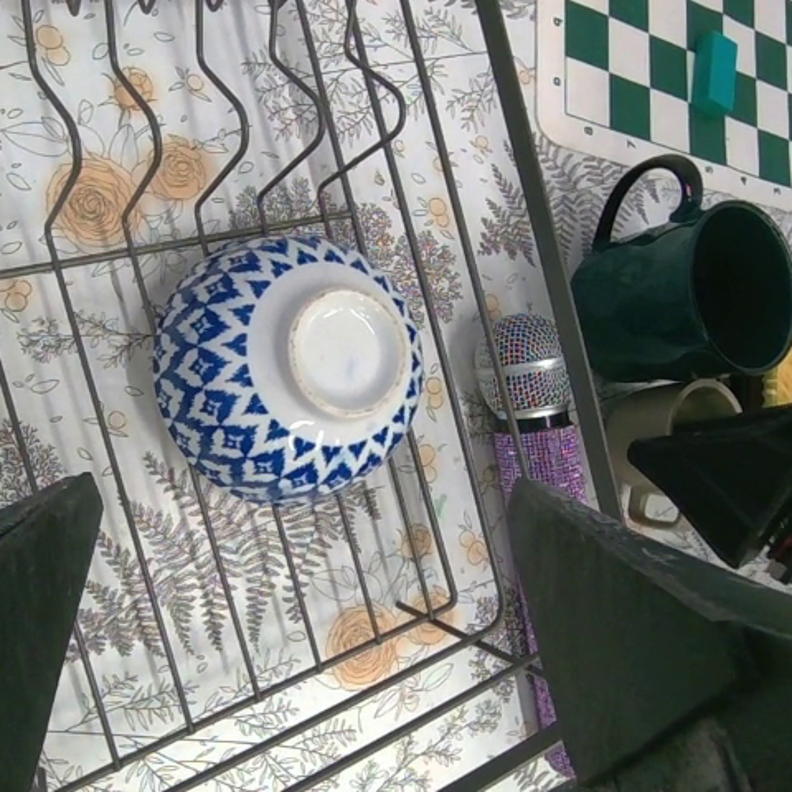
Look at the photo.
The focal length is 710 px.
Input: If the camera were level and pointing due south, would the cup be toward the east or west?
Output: west
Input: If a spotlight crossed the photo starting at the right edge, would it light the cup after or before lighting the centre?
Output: before
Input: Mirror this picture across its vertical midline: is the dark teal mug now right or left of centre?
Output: left
